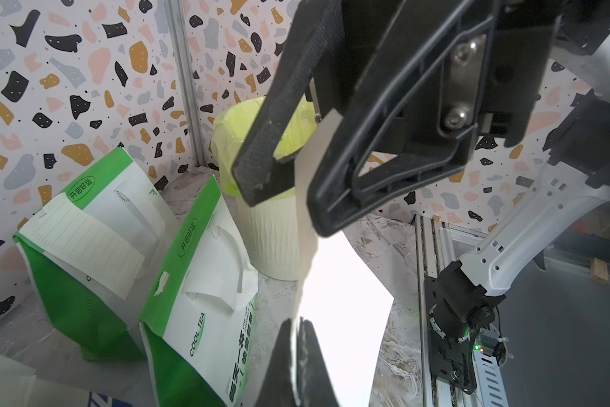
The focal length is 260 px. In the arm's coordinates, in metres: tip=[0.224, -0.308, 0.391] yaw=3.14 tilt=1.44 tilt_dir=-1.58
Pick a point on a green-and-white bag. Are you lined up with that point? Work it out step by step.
Green-and-white bag: at (196, 323)
Going straight down, the gripper lands at: (299, 333)
Error right in the picture ≈ -0.098 m
Error up in the picture ≈ 0.098 m
Picture right, in the arm's axes = (cos(yaw), sin(yaw)) = (cos(3.14), sin(3.14)) = (-1.000, 0.002)
Picture up, in the arm's axes = (-sin(yaw), cos(yaw)) = (-0.002, -1.000)
Move = error right * picture right + error up * picture up = -0.098 * (-1.000, 0.002) + 0.098 * (-0.002, -1.000) = (0.098, -0.098) m
New position = tip + move = (0.224, -0.308) + (0.098, -0.098) = (0.322, -0.406) m
Length of the move = sqrt(0.098^2 + (-0.098)^2) = 0.139 m
Lined up (within 0.02 m)? 0.139 >= 0.02, so no
